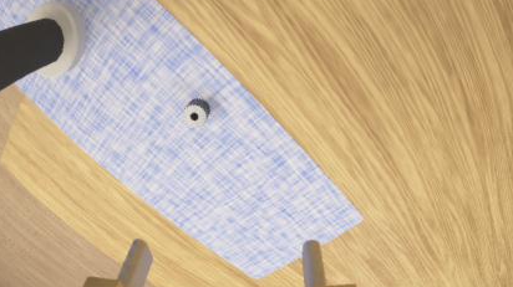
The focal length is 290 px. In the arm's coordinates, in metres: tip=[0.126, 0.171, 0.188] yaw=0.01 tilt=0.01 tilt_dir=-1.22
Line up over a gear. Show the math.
Gear: at (199, 108)
Where the gripper would land: (245, 119)
Offset right in the image ≈ -0.045 m
Offset up in the image ≈ 0.022 m
Image right, in the arm's axes = (cos(yaw), sin(yaw)) = (cos(0.01), sin(0.01)) = (1.000, 0.010)
Image up, in the arm's axes = (-sin(yaw), cos(yaw)) = (-0.010, 1.000)
Move = offset right * image right + offset up * image up = -0.045 * (1.000, 0.010) + 0.022 * (-0.010, 1.000) = (-0.045, 0.022) m
Goal = tip + move = (0.126, 0.171) + (-0.045, 0.022) = (0.081, 0.193) m
Distance to move = sqrt((-0.045)^2 + 0.022^2) = 0.050 m
Lined up before moving (within 0.02 m)? 0.050 >= 0.02, so no
